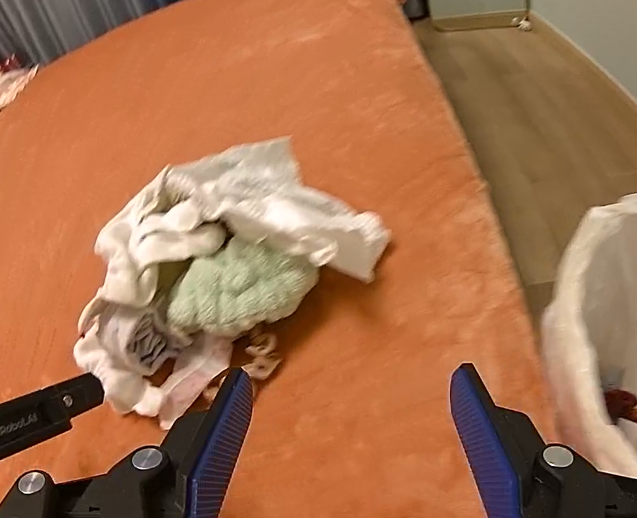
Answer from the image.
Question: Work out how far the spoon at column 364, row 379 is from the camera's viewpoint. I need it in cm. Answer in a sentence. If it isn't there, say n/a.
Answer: n/a

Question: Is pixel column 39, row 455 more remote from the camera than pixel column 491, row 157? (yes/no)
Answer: No.

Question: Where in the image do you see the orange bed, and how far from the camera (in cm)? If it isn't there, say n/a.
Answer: column 349, row 102, 45.3 cm

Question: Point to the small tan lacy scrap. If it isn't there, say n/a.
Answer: column 265, row 352

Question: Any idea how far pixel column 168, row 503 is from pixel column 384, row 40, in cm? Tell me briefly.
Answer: ~62.7 cm

